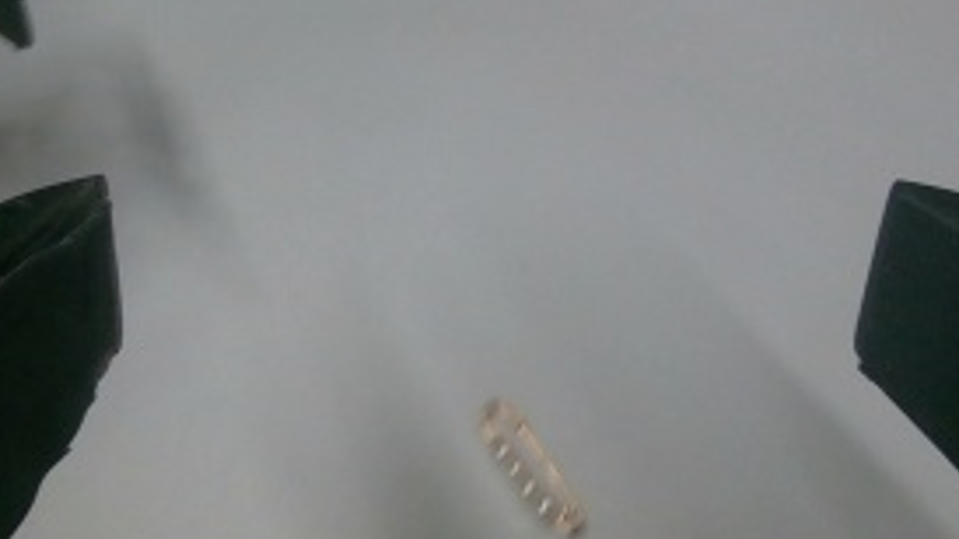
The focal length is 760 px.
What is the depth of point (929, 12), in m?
0.315
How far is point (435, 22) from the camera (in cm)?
34.4
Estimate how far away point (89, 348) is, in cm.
7.9
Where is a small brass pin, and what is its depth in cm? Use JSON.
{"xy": [533, 470], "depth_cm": 19.0}
